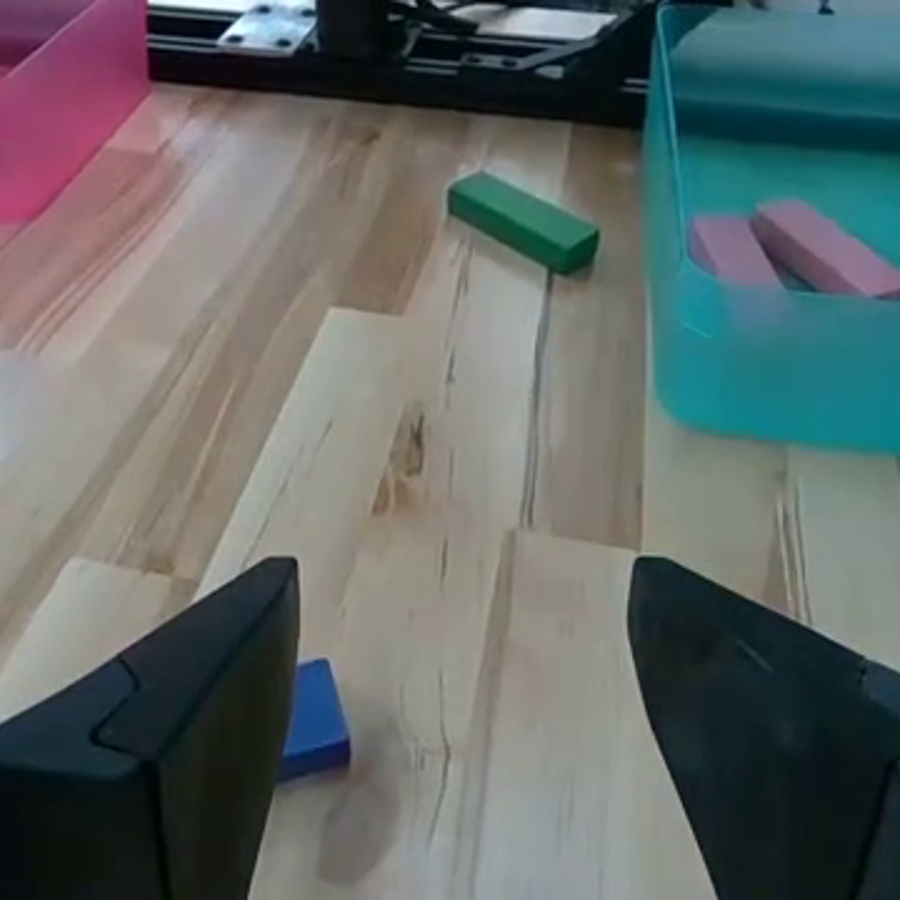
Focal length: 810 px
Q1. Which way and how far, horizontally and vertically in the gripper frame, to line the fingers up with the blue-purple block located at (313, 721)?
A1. Left: 3.2 cm and down: 7.9 cm.

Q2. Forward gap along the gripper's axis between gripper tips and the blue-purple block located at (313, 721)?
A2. Roughly 7.5 cm.

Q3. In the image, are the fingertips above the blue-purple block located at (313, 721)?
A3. Yes.

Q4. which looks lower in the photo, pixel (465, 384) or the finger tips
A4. The finger tips.

